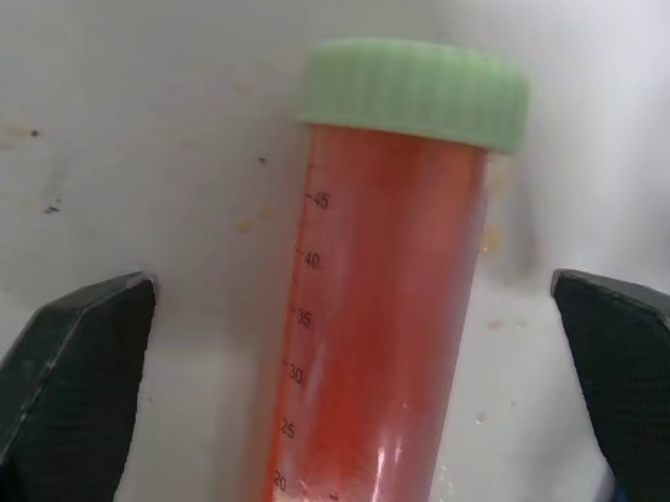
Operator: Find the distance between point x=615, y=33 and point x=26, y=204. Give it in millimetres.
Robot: About 107 millimeters.
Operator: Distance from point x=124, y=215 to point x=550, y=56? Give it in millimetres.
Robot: About 80 millimeters.
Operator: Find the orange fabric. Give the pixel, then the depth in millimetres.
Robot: Orange fabric not visible.
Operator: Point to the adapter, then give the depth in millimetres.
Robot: Can't see any adapter.
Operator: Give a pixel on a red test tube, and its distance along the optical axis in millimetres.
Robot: x=383, y=328, 86 millimeters
